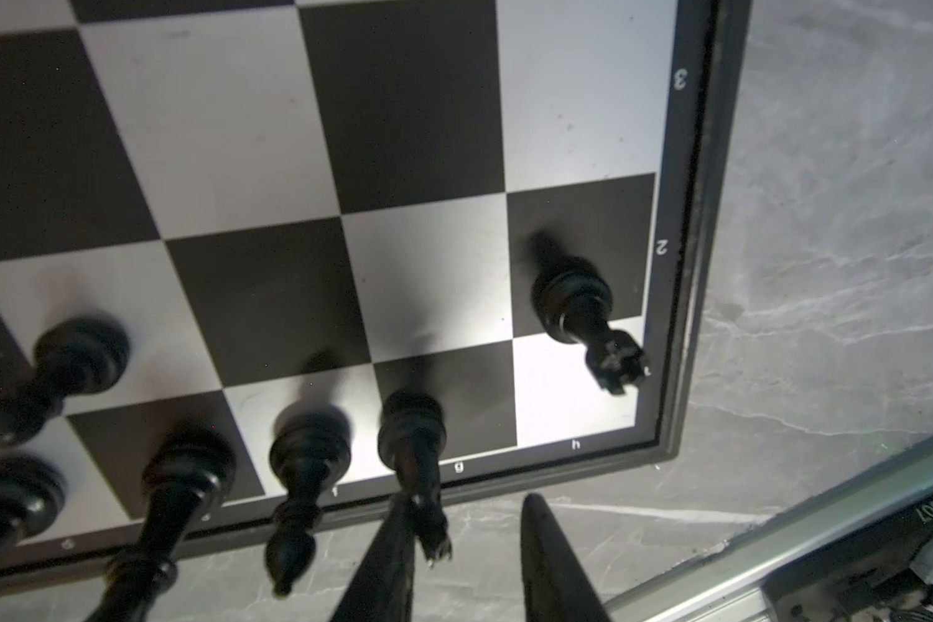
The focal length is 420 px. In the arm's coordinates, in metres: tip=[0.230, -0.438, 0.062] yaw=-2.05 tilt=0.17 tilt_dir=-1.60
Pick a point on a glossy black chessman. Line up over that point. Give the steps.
Glossy black chessman: pixel (9, 499)
Spot straight below the gripper: (451, 438)
Gap right in the image ~ -0.102 m
Gap up in the image ~ 0.003 m
Image right, in the arm's axes = (cos(yaw), sin(yaw)) = (cos(-2.05), sin(-2.05)) = (-0.461, -0.887)
Image up, in the arm's axes = (-sin(yaw), cos(yaw)) = (0.887, -0.461)
Move = gap right * image right + gap up * image up = -0.102 * (-0.461, -0.887) + 0.003 * (0.887, -0.461) = (0.050, 0.089) m
New position = tip + move = (0.230, -0.438) + (0.050, 0.089) = (0.280, -0.349) m
Distance to move = sqrt(0.050**2 + 0.089**2) = 0.102 m
Lined up before the move (within 0.02 m)? 0.102 >= 0.02, so no
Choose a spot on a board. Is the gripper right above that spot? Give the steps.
Board: pixel (250, 134)
Spot straight below the gripper: (451, 438)
Gap right in the image ~ -0.037 m
Gap up in the image ~ 0.076 m
Image right, in the arm's axes = (cos(yaw), sin(yaw)) = (cos(-2.05), sin(-2.05)) = (-0.461, -0.887)
Image up, in the arm's axes = (-sin(yaw), cos(yaw)) = (0.887, -0.461)
Move = gap right * image right + gap up * image up = -0.037 * (-0.461, -0.887) + 0.076 * (0.887, -0.461) = (0.084, -0.002) m
New position = tip + move = (0.230, -0.438) + (0.084, -0.002) = (0.314, -0.440) m
Distance to move = sqrt(0.084**2 + (-0.002)**2) = 0.084 m
Lined up (within 0.02 m)? 0.084 >= 0.02, so no
